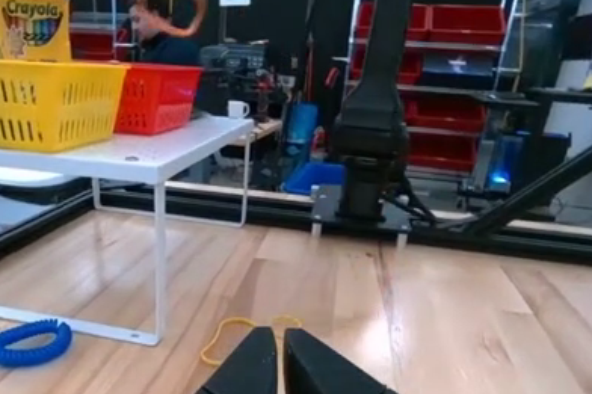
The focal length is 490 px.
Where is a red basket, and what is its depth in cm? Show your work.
Position in the image: (462, 23)
Endpoints: (430, 23), (504, 26)
Apparent span = √((504 − 430)² + (26 − 23)²) = 74 px
Actual span ≈ 51.1 cm
Depth = focal length × actual span / apparent span = 490 × 51.1 / 74 = 338.4 cm
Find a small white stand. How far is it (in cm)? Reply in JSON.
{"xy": [136, 159], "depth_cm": 33.5}
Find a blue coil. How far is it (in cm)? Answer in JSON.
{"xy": [9, 357], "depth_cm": 33.3}
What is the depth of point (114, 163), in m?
0.319
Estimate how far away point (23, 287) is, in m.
0.450
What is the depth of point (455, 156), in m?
3.656
